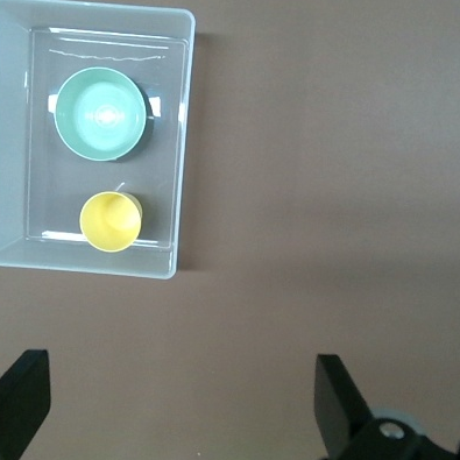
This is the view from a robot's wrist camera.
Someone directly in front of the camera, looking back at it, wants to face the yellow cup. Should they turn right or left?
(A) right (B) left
(A) right

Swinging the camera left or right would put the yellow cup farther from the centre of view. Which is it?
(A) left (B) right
(B) right

